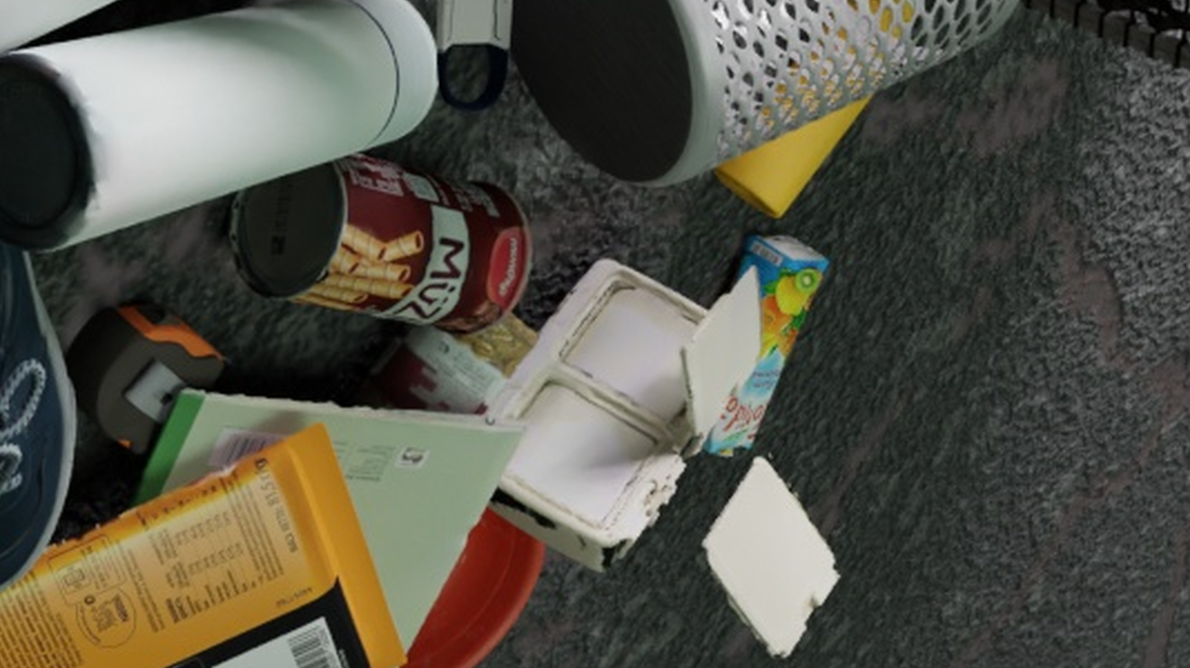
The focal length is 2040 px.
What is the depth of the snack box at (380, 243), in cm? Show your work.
Edge pixels: (230, 209), (530, 268)
Physical span ≈ 13.3 cm
Apparent span = sqrt((530 - 230)^2 + (268 - 209)^2) = 306 px
Depth = focal length * physical span / apparent span = 2040 * 13.3 / 306 = 88.7 cm
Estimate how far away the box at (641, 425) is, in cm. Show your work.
Edge pixels: (756, 280), (756, 636)
Physical span ≈ 16.8 cm
Apparent span = 636 - 280 = 356 px
Depth = focal length * physical span / apparent span = 2040 * 16.8 / 356 = 96.3 cm
